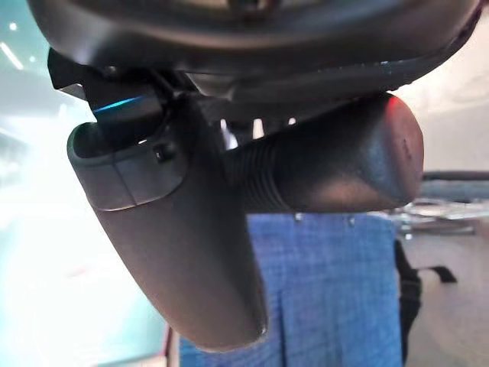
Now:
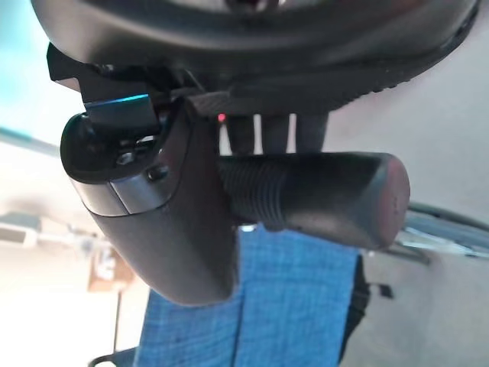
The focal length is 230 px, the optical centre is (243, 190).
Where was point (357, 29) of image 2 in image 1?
on the gripper
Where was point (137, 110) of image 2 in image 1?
on the gripper
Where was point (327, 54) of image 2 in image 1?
on the gripper
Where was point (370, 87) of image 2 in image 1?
on the gripper
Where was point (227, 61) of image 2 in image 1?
on the gripper
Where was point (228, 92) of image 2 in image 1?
on the gripper
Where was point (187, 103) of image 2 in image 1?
on the gripper
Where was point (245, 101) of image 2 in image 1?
on the gripper
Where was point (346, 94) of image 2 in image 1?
on the gripper
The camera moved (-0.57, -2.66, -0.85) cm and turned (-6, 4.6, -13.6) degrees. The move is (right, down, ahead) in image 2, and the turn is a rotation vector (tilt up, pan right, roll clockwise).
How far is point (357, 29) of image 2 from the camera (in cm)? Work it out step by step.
Same point in image 1: it moves with the camera, so can't triangulate
Estimated depth ≈ 4.9 cm
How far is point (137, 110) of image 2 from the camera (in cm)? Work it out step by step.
Same point in image 1: it moves with the camera, so can't triangulate
Estimated depth ≈ 5.9 cm
